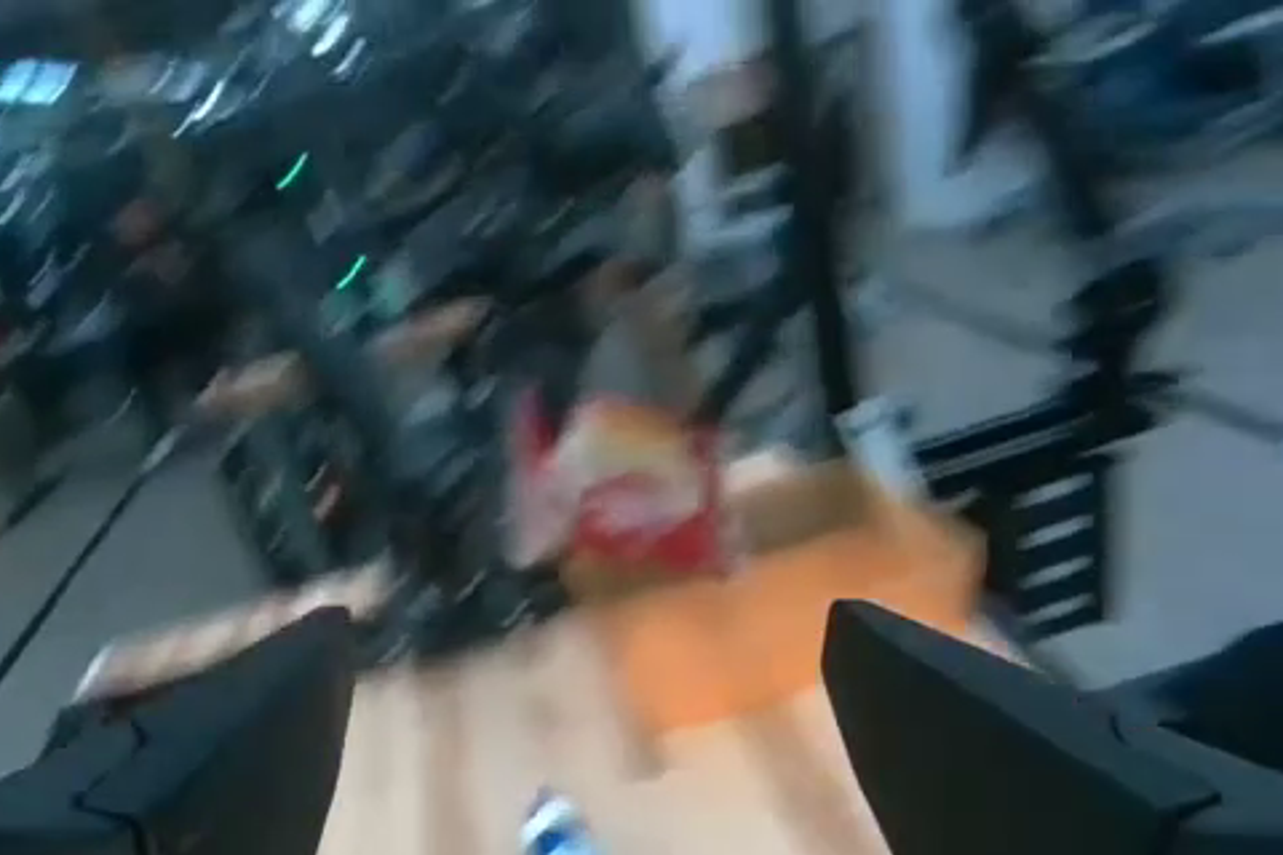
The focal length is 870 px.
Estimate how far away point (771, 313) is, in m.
0.680
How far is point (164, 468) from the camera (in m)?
4.598
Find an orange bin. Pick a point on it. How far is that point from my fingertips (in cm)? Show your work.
Where the fingertips would meet: pixel (601, 640), depth ≈ 11.0 cm
Orange bin: pixel (875, 546), depth ≈ 70.0 cm
Ahead = object depth - fingertip depth = 70.0 - 11.0 = 59.0 cm
Right of the fingertips ≈ 27.7 cm
Down from the fingertips ≈ 2.7 cm
Distance = √(ahead² + right² + down²) = √(59.0² + 27.7² + 2.7²) = 65.2 cm
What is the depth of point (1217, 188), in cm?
360.6
